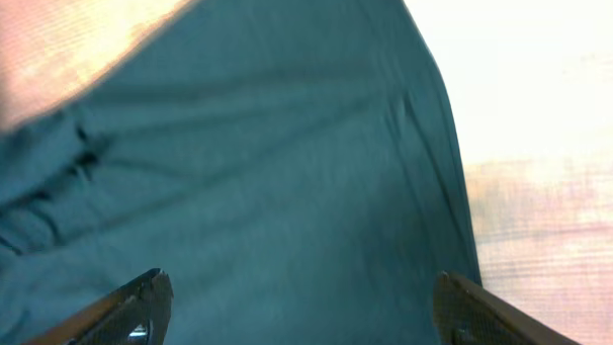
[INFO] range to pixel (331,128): 229 mm.
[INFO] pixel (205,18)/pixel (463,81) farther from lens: Pixel (205,18).
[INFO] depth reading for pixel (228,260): 264 mm.
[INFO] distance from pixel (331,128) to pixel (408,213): 77 mm.
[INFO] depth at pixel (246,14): 241 mm.
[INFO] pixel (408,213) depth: 218 mm.
